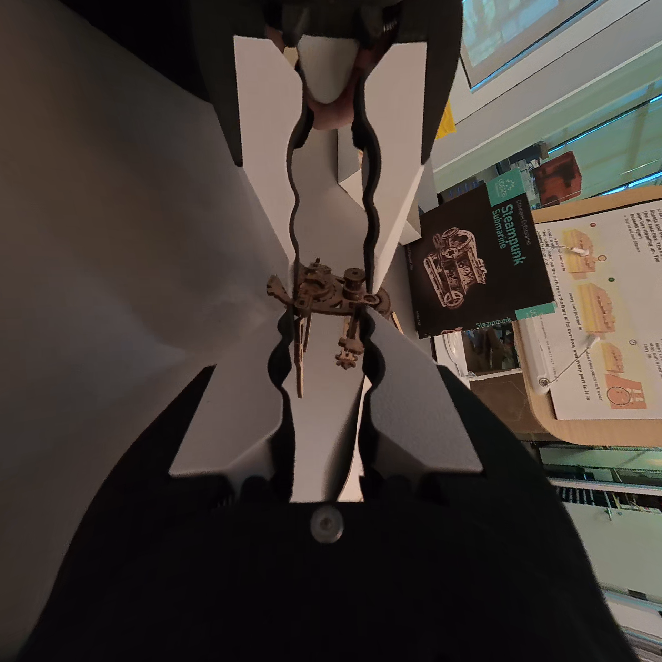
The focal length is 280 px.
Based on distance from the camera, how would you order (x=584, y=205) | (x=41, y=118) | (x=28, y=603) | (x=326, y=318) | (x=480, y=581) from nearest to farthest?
(x=480, y=581) → (x=28, y=603) → (x=41, y=118) → (x=326, y=318) → (x=584, y=205)

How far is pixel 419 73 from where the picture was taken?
108 millimetres

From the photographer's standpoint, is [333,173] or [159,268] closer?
[159,268]

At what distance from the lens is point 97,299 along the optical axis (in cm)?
13.6

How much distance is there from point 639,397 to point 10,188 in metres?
0.570

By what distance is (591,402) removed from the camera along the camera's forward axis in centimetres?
34.7

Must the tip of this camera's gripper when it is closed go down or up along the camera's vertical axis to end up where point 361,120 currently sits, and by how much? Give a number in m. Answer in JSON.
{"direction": "up", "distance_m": 0.073}

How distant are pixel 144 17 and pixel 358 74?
0.485 feet

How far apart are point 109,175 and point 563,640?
227 mm

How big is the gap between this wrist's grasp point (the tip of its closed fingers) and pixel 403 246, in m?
0.355

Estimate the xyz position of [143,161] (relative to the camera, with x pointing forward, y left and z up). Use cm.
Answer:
(16.6, 11.2, 10.1)

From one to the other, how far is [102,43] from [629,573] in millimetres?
4666

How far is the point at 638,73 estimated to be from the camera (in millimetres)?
2299

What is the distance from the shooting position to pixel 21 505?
0.105 meters

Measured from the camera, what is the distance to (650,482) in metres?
3.369

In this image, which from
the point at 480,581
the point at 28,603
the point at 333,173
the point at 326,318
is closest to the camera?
the point at 480,581

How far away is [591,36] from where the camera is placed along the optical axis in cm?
229.6

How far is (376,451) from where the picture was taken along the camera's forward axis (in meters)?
0.071

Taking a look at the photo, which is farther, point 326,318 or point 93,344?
point 326,318

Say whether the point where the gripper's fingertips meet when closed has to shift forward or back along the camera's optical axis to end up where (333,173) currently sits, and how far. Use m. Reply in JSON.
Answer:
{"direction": "forward", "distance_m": 0.180}

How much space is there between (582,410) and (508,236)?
23.7 cm

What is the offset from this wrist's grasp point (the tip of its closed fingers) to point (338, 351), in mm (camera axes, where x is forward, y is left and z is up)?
(118, -9, -34)

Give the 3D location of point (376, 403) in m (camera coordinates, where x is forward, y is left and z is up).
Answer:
(0.079, -0.013, -0.021)

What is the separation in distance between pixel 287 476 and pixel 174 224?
179 millimetres

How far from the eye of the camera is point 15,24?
133 mm

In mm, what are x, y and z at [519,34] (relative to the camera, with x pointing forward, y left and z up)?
(2338, -1586, 2495)

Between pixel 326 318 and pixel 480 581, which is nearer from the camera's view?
pixel 480 581
